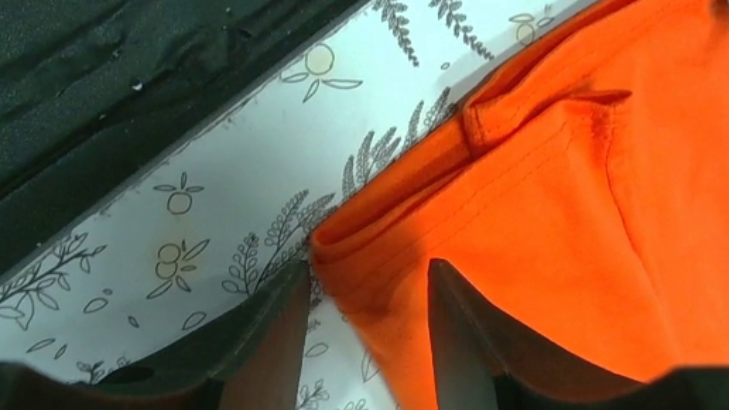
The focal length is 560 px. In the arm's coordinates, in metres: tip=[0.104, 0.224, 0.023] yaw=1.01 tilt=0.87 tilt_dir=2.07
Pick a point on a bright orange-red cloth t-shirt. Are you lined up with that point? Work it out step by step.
Bright orange-red cloth t-shirt: pixel (598, 187)
Spot straight below the gripper: (365, 272)
Gap right in the picture: about 0.085 m
Gap up in the picture: about 0.018 m
Picture right, in the arm's axes = (cos(yaw), sin(yaw)) = (cos(1.01), sin(1.01)) = (0.532, 0.847)
Picture up, in the arm's axes = (-sin(yaw), cos(yaw)) = (-0.847, 0.532)
Move = gap right * picture right + gap up * picture up = 0.085 * (0.532, 0.847) + 0.018 * (-0.847, 0.532) = (0.030, 0.082) m
Target = tip + move = (0.104, 0.224) + (0.030, 0.082) = (0.134, 0.306) m
Distance to move = sqrt(0.030^2 + 0.082^2) = 0.087 m
Lined up (within 0.02 m)? 0.087 >= 0.02, so no
